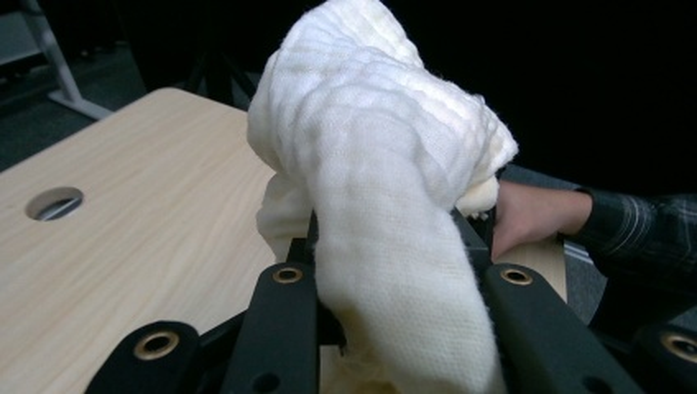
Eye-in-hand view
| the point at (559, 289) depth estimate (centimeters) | 36.3 |
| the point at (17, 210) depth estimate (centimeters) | 35.5 |
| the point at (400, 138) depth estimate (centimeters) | 8.2 |
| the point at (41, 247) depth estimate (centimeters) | 32.8 |
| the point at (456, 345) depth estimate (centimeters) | 6.1 |
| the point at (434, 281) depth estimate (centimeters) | 6.5 |
